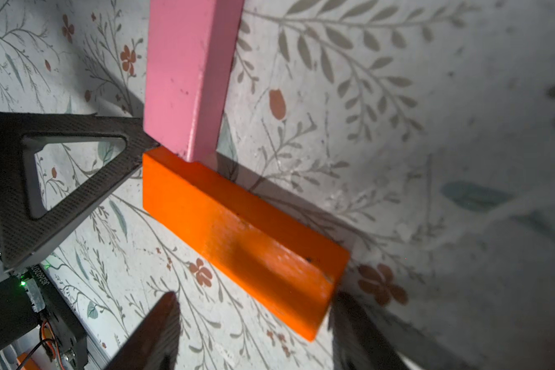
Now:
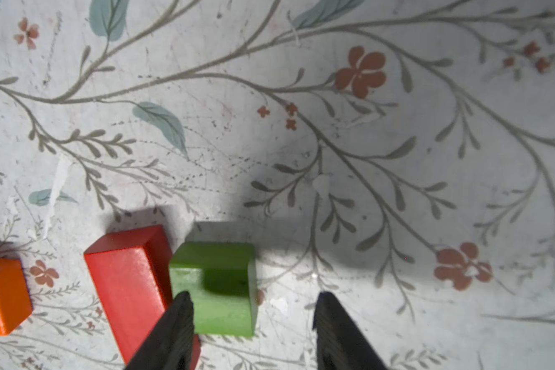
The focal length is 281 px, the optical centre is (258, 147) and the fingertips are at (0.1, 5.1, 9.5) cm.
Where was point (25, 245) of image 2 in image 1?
[378, 236]
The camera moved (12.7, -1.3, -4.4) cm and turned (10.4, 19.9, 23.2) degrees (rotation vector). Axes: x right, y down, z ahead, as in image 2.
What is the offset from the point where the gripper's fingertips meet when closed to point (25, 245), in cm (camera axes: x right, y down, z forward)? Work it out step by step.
Match in image 1: (378, 236)
Lens distortion: small
Corrected for the turn = (378, 236) rotated by (-10.4, -19.9, -23.2) degrees = (313, 248)
Shift in x = 313 - 25 = 288 px
Pixels from centre = 313 - 258 = 55 px
Depth = (focal length × move right - pixels from centre × move ahead) / shift = (281 × 12.7 - 55 × (-4.4)) / 288 = (3568.7 - (-242)) / 288 = 3810.7 / 288 = 13.2 cm
Right of the camera ≈ -11.0 cm
Down from the camera ≈ 4.3 cm
From the fingertips = (right, down, depth) - fingertips = (-11.0, 4.3, 13.2) - (0.1, 5.1, 9.5) = (-11.1, -0.8, 3.7) cm
Between the fingers? no
